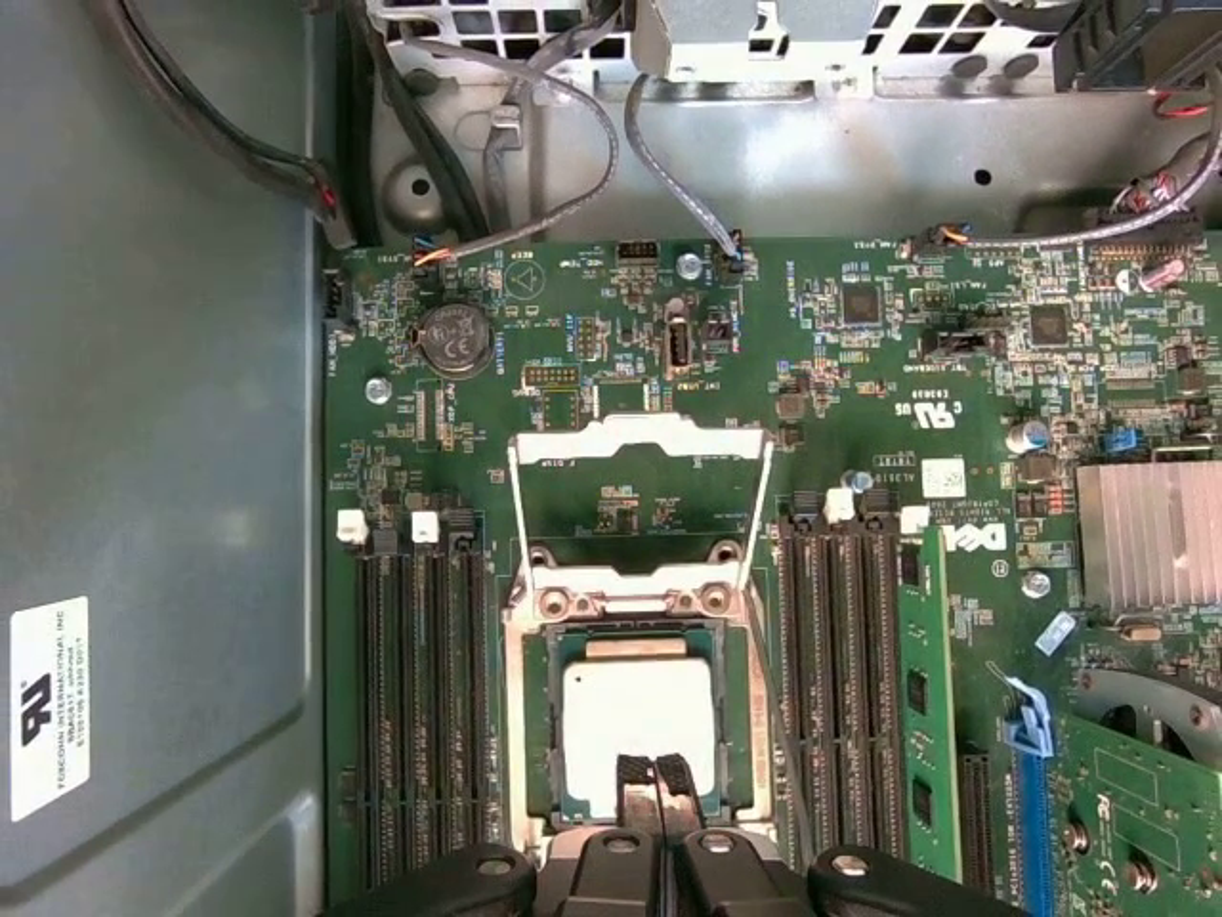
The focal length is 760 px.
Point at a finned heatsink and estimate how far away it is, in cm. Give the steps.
Pixel: (1146, 537)
Edges: (1148, 462), (1156, 607)
Size in the image = sqrt((1156 - 1148)^2 + (607 - 462)^2) = 145 px
Real size ≈ 4.1 cm
Depth = focal length * real size / size in the image = 760 * 4.1 / 145 = 21.5 cm
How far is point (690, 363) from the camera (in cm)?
21.3
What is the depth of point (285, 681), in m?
0.198
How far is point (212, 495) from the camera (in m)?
0.165
